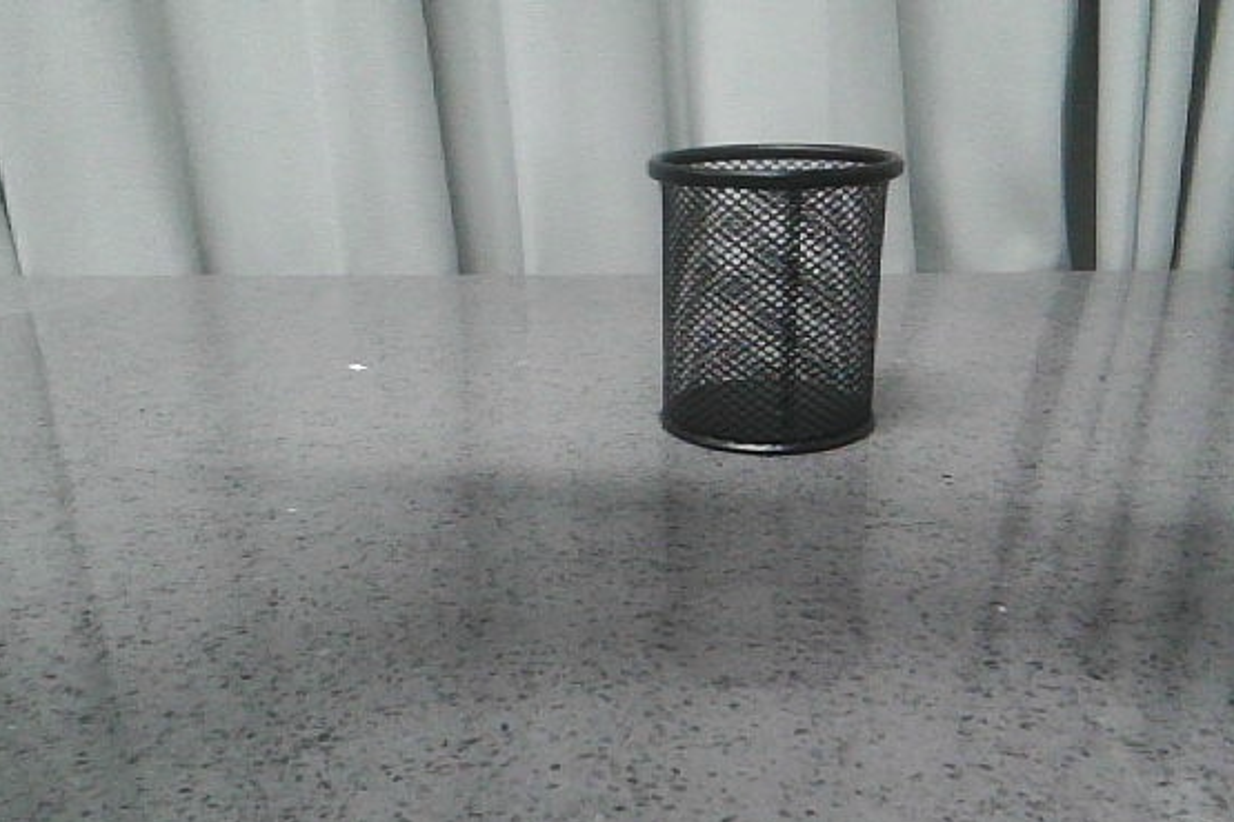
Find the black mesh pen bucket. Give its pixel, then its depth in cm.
(781, 363), 37.0 cm
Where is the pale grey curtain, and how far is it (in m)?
(96, 136), 0.637 m
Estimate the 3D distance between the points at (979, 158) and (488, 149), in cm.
30.9
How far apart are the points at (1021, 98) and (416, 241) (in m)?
0.377
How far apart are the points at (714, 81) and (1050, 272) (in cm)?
24.9
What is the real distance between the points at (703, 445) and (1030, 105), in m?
0.413
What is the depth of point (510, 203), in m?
0.694
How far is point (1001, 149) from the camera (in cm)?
68.1
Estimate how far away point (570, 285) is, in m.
0.676
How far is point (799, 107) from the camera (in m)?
0.632
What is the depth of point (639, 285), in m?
0.678
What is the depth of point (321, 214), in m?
0.698
